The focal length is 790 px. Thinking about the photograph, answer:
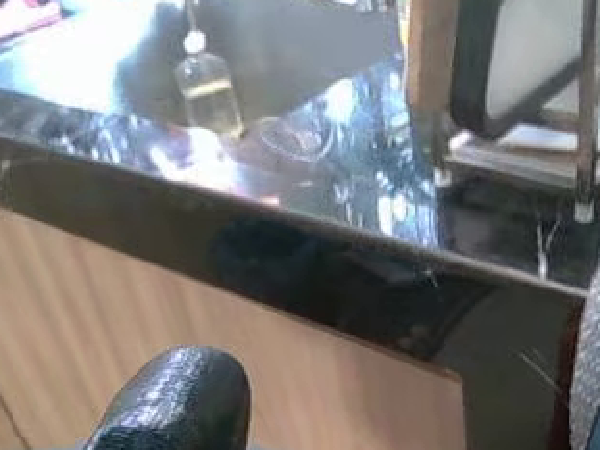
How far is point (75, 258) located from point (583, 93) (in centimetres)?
55.9

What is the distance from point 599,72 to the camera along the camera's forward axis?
0.411 meters

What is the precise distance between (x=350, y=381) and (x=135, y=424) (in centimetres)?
52.0

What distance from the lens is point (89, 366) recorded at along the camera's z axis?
896 millimetres

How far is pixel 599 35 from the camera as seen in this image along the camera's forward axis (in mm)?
405

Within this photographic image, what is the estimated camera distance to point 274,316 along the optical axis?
2.005 feet

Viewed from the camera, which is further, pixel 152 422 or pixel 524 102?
pixel 524 102

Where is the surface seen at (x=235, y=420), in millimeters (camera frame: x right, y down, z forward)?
(-8, 23, 90)

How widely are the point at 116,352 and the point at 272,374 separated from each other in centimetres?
25.6

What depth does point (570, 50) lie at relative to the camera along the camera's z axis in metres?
0.406

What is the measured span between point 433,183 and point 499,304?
0.342 ft

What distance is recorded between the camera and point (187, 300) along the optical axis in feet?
2.298

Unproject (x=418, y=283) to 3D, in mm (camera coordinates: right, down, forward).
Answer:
(71, 36, 464)

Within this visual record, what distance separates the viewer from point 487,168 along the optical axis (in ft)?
1.550

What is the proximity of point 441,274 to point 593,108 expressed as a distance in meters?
0.123

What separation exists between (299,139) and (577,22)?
0.844 ft

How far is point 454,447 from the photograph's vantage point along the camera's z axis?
0.529 m

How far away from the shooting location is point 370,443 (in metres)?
0.602

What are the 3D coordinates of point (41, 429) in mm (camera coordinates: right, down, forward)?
(-338, 271, 1036)
